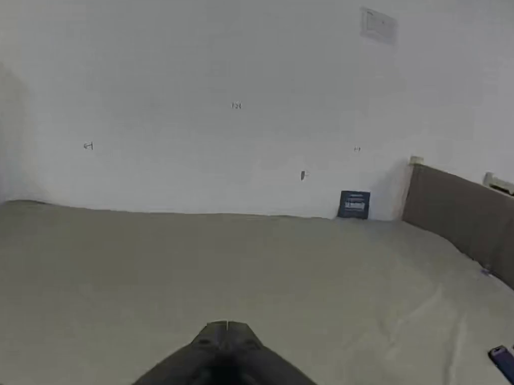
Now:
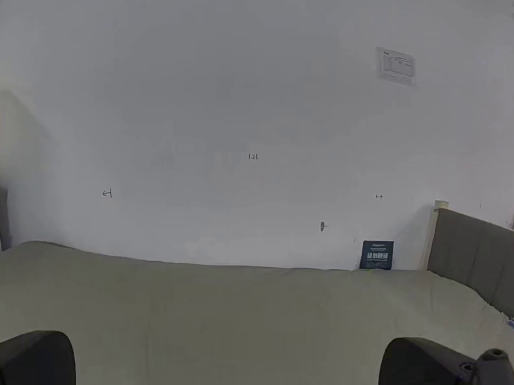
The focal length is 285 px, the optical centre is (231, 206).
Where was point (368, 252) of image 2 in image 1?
[345, 201]
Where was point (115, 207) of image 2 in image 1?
[97, 158]
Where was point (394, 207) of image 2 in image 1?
[371, 160]
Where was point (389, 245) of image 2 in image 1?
[366, 195]
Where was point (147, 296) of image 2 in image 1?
[138, 244]
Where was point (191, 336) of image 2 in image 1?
[188, 278]
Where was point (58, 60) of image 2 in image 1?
[36, 13]
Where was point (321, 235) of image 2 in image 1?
[301, 184]
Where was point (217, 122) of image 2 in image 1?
[201, 71]
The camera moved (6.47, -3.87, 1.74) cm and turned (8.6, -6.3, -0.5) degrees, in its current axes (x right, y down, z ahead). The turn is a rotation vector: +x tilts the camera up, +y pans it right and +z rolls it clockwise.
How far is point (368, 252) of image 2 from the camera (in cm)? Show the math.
Same point in image 1: (345, 201)
Lens distortion: too large to triangulate
Estimated depth ≈ 125.7 cm
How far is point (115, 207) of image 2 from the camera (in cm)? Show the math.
Same point in image 1: (97, 158)
Lens distortion: too large to triangulate
Estimated depth ≈ 122.5 cm
